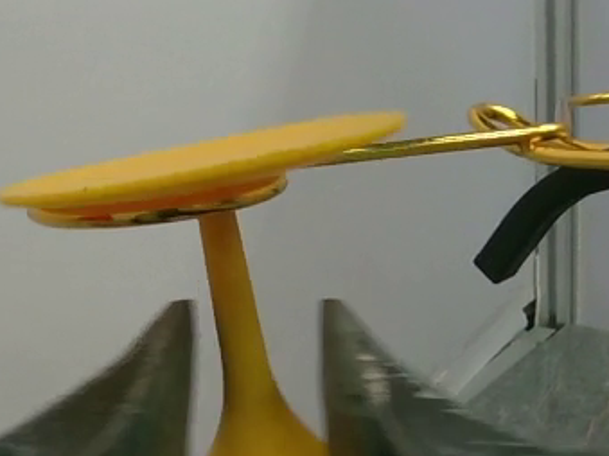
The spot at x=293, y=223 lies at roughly 42.5 centimeters from the camera.
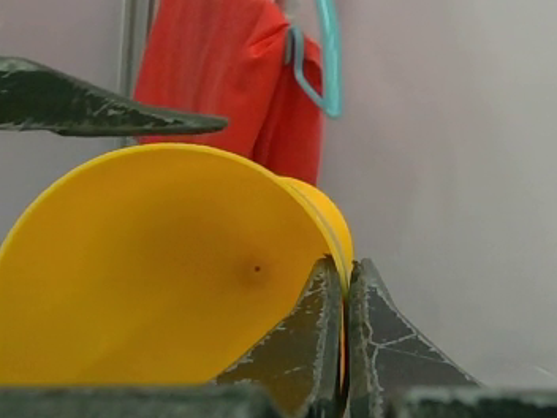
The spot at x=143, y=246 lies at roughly 17.2 centimeters from the camera.
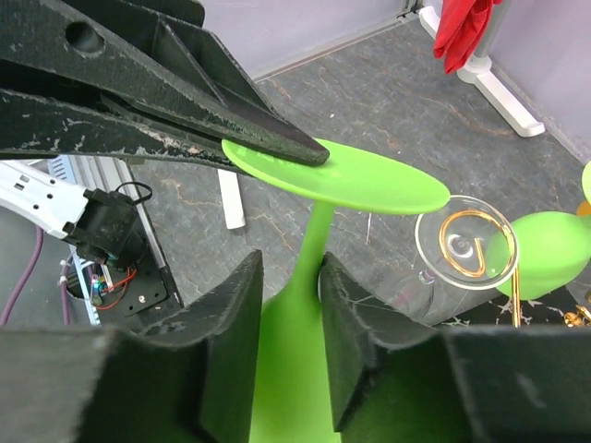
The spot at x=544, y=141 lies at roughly 64.0 centimeters from the camera.
